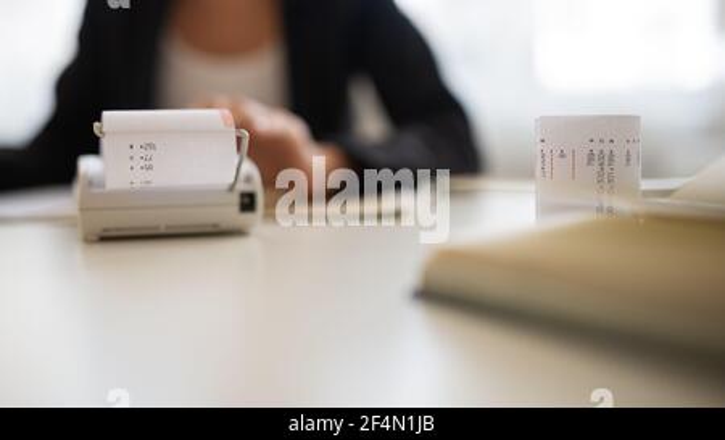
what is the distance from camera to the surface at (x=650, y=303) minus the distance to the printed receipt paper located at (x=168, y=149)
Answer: approximately -6.6 cm
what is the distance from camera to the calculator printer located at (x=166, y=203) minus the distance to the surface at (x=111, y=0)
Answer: approximately 10.2 cm
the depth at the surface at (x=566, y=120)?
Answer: approximately 44.9 cm
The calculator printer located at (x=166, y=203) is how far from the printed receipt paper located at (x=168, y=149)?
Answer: approximately 11.7 cm
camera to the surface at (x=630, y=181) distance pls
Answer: approximately 45.3 cm
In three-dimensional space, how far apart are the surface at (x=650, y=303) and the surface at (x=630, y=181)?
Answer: approximately 7.2 cm
